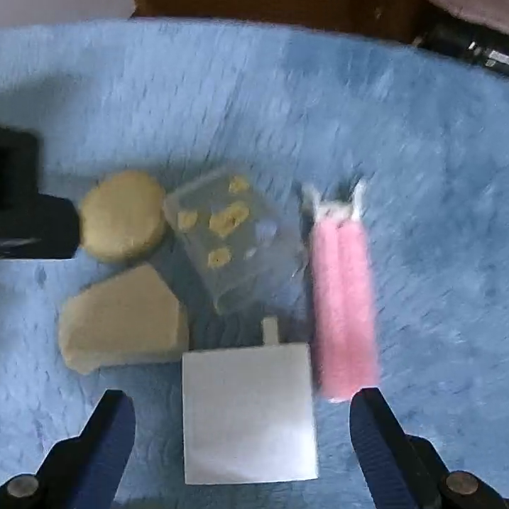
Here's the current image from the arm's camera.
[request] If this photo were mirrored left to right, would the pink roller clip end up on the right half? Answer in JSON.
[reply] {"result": "no"}
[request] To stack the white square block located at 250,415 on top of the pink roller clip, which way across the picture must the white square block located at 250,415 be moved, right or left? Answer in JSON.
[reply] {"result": "right"}
